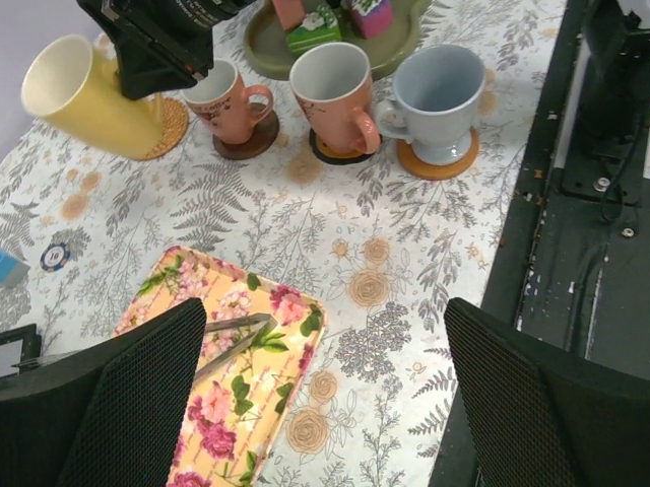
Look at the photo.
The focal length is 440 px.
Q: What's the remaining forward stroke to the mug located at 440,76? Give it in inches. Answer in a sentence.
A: The remaining forward travel before the fingers are even with the mug located at 440,76 is 13.0 inches.
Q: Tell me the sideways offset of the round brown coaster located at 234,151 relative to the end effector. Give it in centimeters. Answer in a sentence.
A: Taken left-right from the claw, the round brown coaster located at 234,151 is located 12.3 centimeters to the left.
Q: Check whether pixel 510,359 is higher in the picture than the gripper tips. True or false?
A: False.
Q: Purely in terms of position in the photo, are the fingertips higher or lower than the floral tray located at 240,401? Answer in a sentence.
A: In the photo, the fingertips appear higher than the floral tray located at 240,401.
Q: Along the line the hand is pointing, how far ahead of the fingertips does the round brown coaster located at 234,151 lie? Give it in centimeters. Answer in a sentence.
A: In the gripper's forward direction, the gap from the tips to the round brown coaster located at 234,151 measures 36.4 centimeters.
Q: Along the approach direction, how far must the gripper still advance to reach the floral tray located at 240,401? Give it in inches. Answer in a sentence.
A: Depth-wise, along the approach, the floral tray located at 240,401 lies in front of the fingers by 2.9 inches.
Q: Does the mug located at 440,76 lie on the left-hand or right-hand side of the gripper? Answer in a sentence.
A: The mug located at 440,76 is positioned to the gripper's right.
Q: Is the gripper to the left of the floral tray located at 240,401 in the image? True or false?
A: False.
